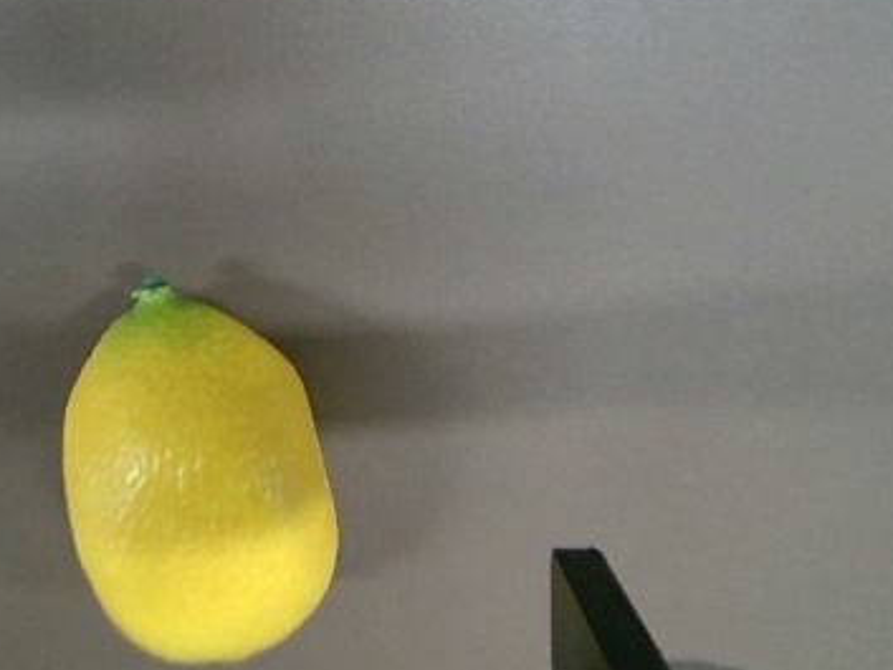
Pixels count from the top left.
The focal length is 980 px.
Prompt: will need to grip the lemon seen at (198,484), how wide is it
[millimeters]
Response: 58 mm

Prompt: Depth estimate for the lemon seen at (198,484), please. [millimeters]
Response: 207 mm, roughly.

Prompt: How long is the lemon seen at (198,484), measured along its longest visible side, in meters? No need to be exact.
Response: It measures roughly 0.09 m.

